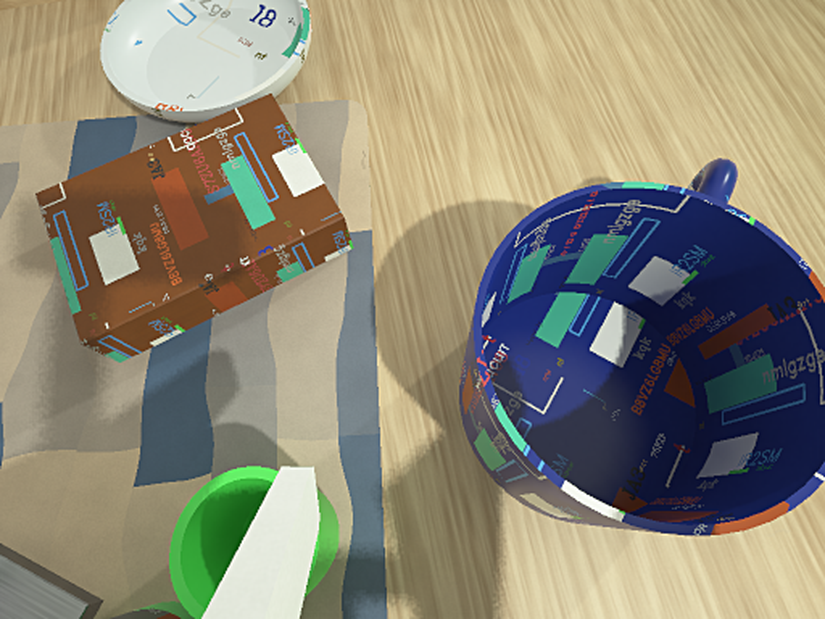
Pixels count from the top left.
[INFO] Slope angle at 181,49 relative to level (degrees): 0
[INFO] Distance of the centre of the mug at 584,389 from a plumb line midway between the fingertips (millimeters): 54
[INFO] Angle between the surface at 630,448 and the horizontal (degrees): 0
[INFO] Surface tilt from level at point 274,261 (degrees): 89
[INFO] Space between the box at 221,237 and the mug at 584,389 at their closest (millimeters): 71
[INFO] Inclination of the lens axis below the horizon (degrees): 68
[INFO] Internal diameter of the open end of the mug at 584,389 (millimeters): 93
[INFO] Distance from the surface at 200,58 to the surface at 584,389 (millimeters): 268
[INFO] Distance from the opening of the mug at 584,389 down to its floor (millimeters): 76
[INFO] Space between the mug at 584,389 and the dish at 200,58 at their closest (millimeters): 157
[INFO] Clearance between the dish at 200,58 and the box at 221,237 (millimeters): 8
